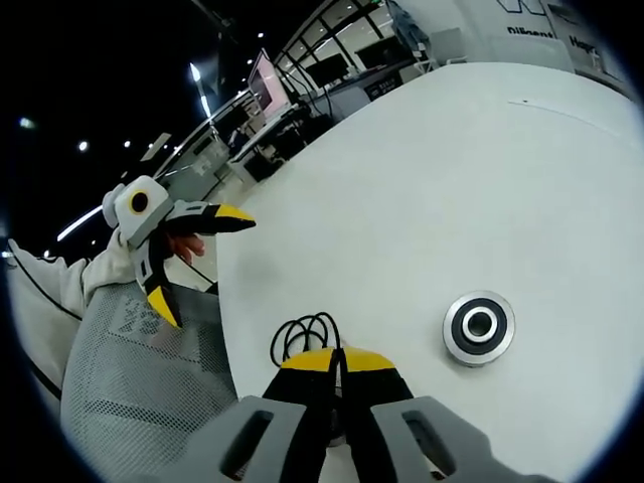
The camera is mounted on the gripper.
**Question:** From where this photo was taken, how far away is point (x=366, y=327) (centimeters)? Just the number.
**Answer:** 13.9

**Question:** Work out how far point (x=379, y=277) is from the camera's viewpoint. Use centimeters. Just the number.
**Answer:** 16.1

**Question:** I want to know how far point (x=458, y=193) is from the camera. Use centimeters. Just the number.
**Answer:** 16.7

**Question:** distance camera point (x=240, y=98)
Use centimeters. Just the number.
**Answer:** 405.9

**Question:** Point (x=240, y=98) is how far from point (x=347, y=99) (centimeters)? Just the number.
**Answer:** 404.6

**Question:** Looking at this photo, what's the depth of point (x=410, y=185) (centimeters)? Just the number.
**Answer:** 21.0

